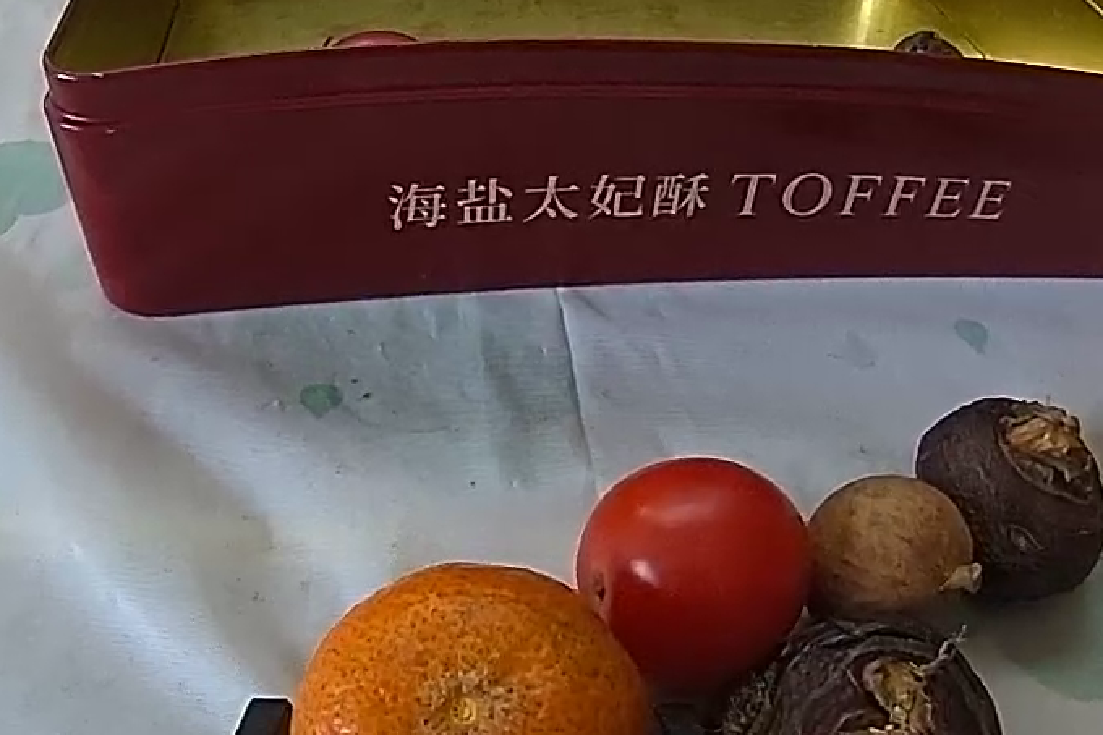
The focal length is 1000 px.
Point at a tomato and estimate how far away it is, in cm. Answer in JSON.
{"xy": [690, 560], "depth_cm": 12.0}
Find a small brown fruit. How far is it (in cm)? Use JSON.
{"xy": [1014, 465], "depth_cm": 13.5}
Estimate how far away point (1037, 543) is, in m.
0.131
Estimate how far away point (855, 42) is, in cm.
25.5
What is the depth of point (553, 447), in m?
0.161
